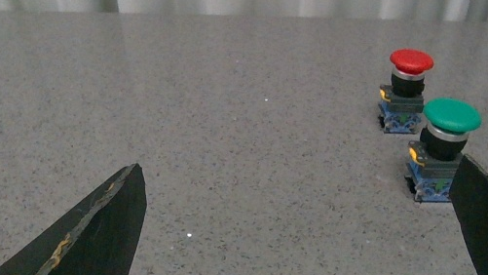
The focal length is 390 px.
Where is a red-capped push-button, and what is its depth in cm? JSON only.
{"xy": [411, 61], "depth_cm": 34.5}
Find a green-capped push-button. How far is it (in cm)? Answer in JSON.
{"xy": [453, 115], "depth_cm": 27.1}
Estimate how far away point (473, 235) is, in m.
0.09
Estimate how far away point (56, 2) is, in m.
0.69
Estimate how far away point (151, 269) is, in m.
0.24
